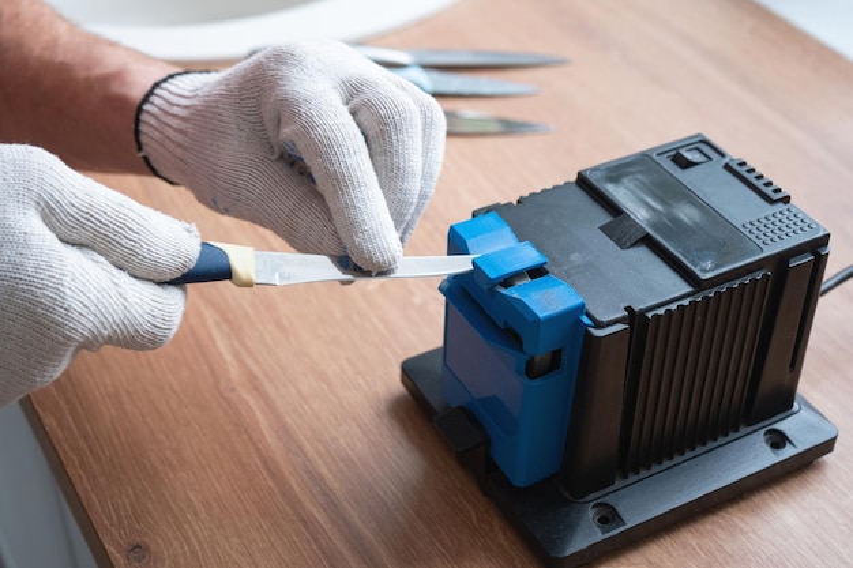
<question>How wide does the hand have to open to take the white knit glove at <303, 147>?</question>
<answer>8.6 cm</answer>
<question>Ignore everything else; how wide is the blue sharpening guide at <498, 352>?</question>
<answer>5.4 cm</answer>
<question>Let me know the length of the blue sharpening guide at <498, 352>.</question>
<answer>10.7 cm</answer>
